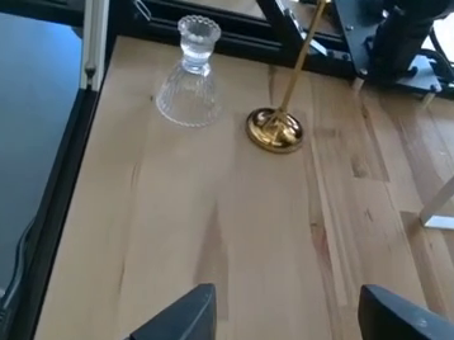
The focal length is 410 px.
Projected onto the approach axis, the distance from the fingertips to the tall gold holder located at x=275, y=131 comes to 0.352 metres.
